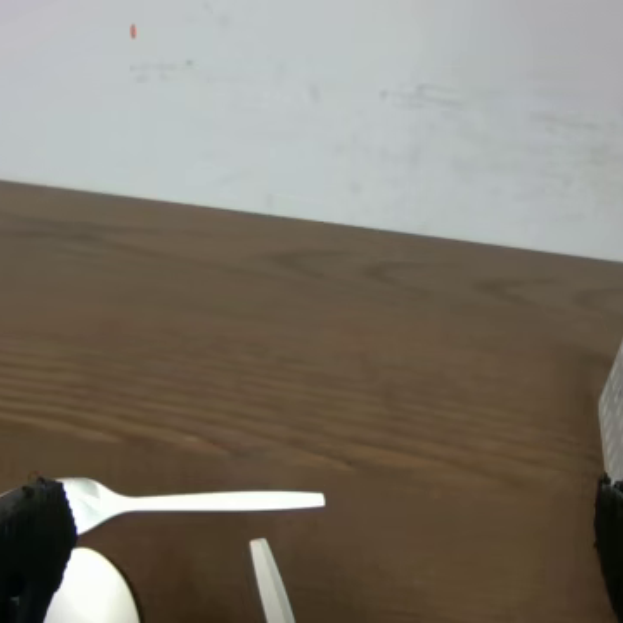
Q1. For alignment with the fork @ (99, 502), would you move the gripper left or right?
A1. Left.

Q2. How far forward of the tool tip is the fork @ (99, 502), along the tool axis?
A2. 13.7 centimeters.

